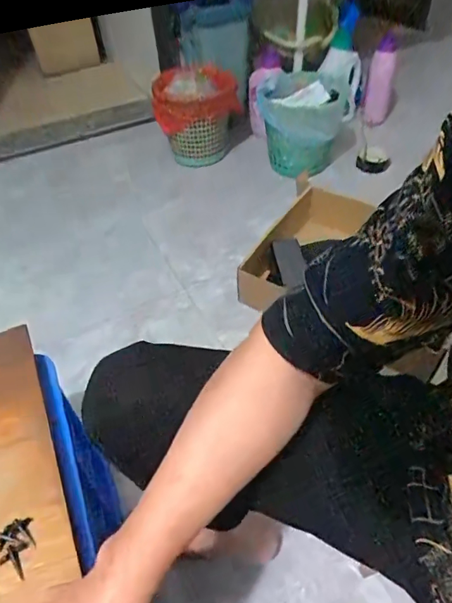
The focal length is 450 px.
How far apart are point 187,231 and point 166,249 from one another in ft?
0.416

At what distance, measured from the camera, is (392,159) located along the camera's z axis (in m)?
1.332

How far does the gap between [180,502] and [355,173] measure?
129.9cm

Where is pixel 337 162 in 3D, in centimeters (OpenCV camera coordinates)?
(33.5, -41.9, 134.4)

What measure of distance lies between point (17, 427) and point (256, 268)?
40.1cm

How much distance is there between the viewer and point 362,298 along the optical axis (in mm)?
284

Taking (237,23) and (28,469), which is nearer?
(28,469)

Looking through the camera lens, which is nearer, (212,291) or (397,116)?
(212,291)

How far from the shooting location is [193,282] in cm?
106.2

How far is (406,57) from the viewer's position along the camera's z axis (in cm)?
126.3

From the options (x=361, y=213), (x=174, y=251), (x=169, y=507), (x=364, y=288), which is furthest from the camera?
(x=174, y=251)

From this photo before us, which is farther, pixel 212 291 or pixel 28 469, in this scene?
pixel 212 291

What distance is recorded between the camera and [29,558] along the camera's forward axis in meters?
0.408

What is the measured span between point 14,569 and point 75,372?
59.8 centimetres

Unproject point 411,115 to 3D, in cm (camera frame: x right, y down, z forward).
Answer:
(56.6, -56.6, 135.8)

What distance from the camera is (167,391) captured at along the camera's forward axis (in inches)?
17.35

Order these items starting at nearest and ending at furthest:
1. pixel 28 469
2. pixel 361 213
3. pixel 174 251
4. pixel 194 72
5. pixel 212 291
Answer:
pixel 28 469 → pixel 361 213 → pixel 212 291 → pixel 194 72 → pixel 174 251

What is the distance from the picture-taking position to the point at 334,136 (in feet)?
4.101

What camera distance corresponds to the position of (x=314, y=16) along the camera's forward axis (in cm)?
125.5

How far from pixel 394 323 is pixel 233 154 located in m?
1.365

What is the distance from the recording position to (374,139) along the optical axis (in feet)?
4.168

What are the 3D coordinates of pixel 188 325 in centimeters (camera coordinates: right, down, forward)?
(-8.3, 5.3, 99.9)

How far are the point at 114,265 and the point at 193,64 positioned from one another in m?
0.715
